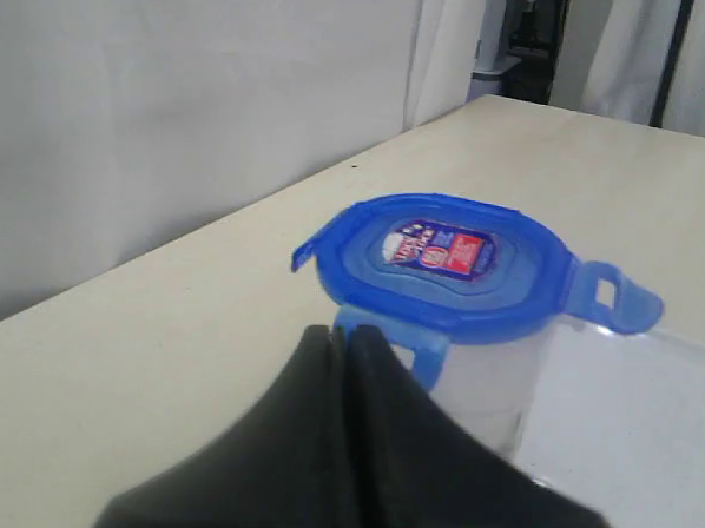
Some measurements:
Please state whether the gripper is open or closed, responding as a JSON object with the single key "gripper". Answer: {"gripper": "closed"}
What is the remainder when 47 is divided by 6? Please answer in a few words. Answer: The remainder is 5.
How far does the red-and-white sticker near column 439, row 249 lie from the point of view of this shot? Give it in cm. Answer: Estimated at 20.1 centimeters.
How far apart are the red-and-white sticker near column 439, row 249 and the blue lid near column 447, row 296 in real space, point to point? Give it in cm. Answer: Looks like 2.8 centimeters.
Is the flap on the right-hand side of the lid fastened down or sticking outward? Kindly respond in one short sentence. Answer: The flap on the right-hand side is sticking outward.
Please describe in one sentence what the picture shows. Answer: A dark gripper is in front of a clear container with a blue lid bearing a red, white and dark blue label, on a pale tabletop beside a light-coloured curtain or sheet.
